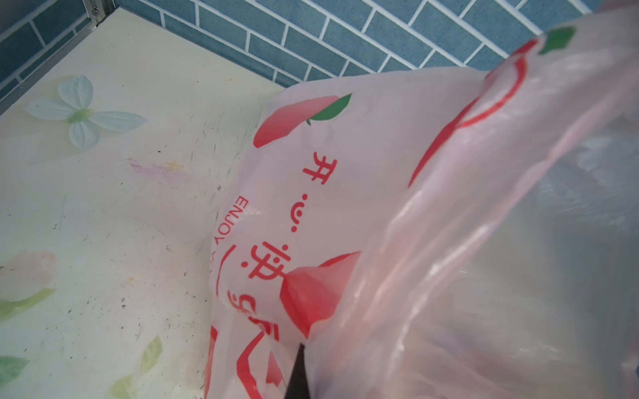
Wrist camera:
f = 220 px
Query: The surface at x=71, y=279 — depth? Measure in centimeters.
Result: The surface at x=71, y=279 sits about 23.2 centimeters away.
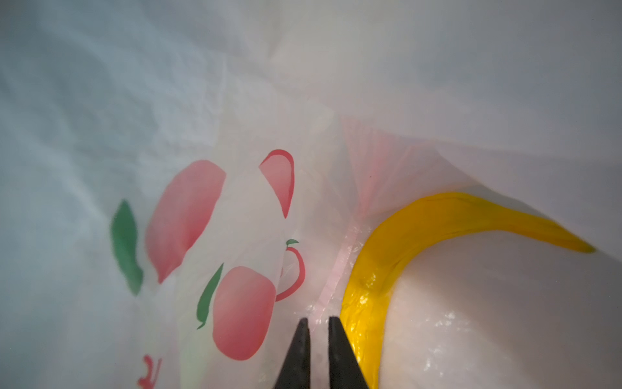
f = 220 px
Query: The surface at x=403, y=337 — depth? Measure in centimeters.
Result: The surface at x=403, y=337 sits about 15.6 centimeters away.
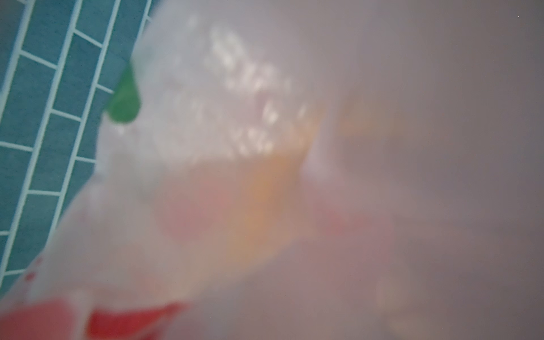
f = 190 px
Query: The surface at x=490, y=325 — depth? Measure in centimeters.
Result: The surface at x=490, y=325 sits about 10.1 centimeters away.
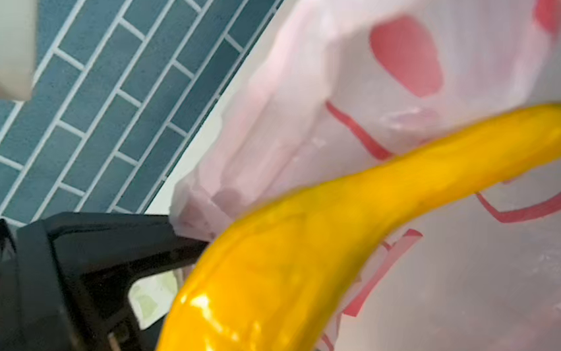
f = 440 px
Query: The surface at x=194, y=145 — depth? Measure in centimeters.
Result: The surface at x=194, y=145 sits about 53.3 centimeters away.
